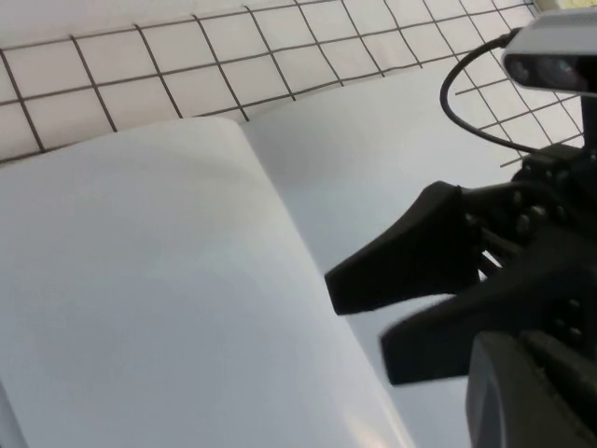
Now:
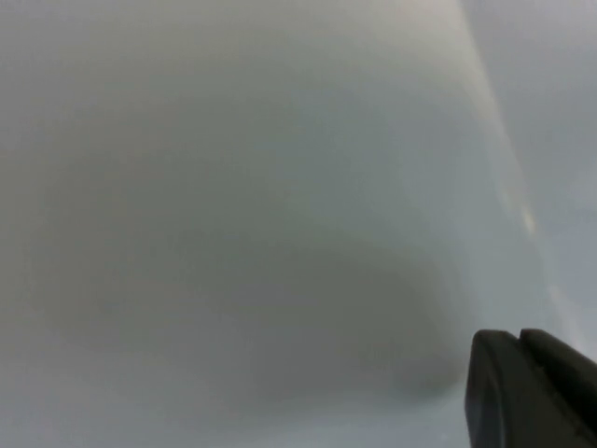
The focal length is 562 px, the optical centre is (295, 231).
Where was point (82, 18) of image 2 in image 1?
[129, 247]
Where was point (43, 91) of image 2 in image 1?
[116, 278]
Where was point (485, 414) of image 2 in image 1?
on the gripper
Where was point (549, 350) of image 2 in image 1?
on the gripper
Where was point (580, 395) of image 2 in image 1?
on the gripper
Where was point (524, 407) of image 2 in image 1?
on the gripper
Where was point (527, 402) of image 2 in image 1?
on the gripper
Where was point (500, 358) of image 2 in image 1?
on the gripper
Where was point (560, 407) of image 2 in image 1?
on the gripper
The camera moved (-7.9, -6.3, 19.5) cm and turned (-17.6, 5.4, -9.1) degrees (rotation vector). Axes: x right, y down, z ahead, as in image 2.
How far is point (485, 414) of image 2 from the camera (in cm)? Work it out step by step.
Same point in image 1: it moves with the camera, so can't triangulate
Depth by eye ≈ 10.1 cm
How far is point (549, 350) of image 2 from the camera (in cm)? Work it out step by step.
Same point in image 1: it moves with the camera, so can't triangulate
Depth by eye ≈ 10.0 cm
